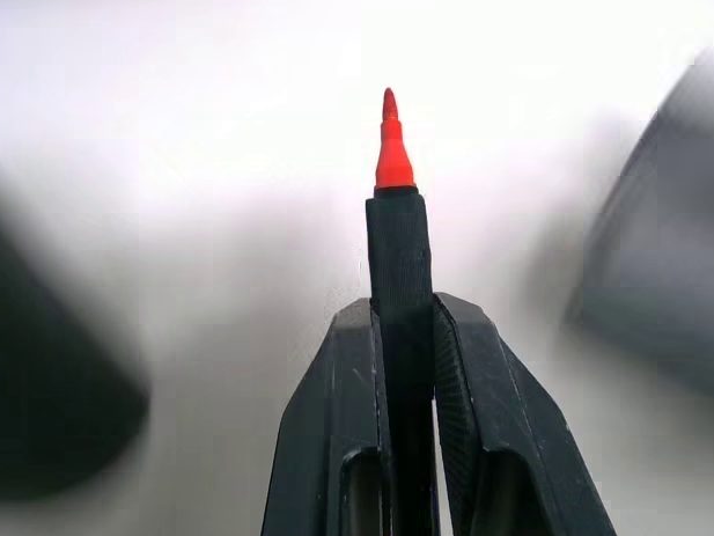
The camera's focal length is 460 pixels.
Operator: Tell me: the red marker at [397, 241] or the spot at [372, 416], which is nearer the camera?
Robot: The spot at [372, 416], by the look of it.
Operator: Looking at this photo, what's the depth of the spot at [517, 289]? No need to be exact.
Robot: About 17 cm.
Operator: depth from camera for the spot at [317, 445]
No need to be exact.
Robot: Close to 6 cm.
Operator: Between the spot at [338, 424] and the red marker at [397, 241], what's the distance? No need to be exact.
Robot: It's about 4 cm.
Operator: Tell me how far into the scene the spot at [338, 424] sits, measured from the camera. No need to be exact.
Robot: Depth: 6 cm.
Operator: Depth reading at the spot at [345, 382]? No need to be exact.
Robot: That's 7 cm.
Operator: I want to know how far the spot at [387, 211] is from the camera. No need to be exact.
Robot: Its depth is about 10 cm.
